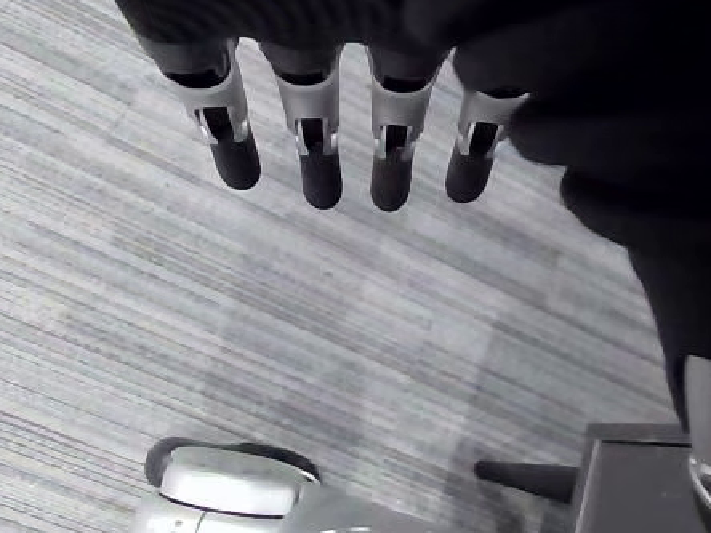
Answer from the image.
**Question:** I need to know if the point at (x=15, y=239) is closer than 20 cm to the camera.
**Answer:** No

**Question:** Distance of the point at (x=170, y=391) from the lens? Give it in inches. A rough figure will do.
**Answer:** Around 23 in

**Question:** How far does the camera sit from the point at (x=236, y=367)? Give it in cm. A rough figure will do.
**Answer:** Around 60 cm

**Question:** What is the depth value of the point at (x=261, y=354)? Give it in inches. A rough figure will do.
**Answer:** Around 24 in

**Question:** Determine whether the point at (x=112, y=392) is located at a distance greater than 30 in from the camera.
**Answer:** No

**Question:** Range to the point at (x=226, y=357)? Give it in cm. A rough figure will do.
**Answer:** Around 60 cm

